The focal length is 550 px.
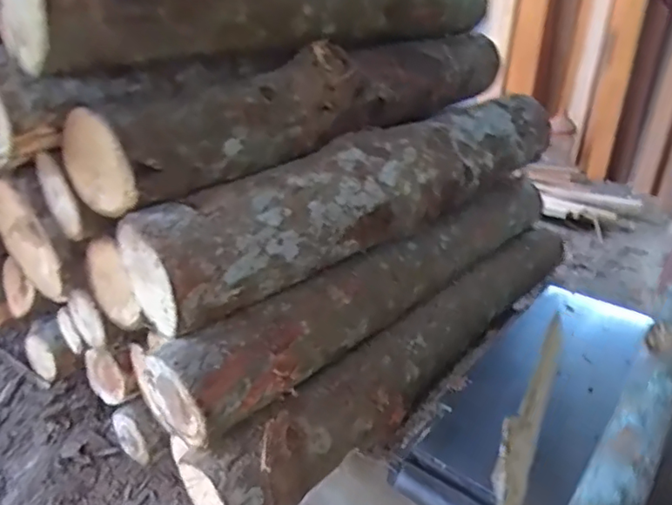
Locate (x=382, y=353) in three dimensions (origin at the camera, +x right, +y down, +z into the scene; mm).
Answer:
(87, 189, 1032)

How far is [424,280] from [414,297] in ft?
0.137

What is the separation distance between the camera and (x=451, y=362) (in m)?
1.142

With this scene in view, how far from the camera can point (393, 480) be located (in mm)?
855

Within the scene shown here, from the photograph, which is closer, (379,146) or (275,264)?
(275,264)

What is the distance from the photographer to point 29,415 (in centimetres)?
139.1

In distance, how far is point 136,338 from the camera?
1092 mm

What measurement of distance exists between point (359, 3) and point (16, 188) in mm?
711

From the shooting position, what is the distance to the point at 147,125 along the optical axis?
789mm

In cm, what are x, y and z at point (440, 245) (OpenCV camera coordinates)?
(22.2, -1.4, 116.7)

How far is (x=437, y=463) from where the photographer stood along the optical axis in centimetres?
85.7

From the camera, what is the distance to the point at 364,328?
3.215 ft

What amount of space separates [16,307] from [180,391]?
2.746 ft

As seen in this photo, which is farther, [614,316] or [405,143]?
[614,316]

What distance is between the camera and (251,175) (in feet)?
3.127

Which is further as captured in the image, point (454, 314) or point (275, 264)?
point (454, 314)

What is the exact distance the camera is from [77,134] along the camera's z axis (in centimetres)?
79.8

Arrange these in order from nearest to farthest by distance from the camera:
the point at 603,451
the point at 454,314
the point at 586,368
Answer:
the point at 603,451
the point at 586,368
the point at 454,314

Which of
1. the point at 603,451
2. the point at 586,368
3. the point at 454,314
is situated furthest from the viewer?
the point at 454,314

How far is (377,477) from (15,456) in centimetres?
90.4

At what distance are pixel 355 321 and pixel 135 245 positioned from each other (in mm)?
383

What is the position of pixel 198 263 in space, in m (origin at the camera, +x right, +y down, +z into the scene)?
(-0.196, 0.016, 0.787)

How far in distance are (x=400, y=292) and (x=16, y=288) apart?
92.7 cm
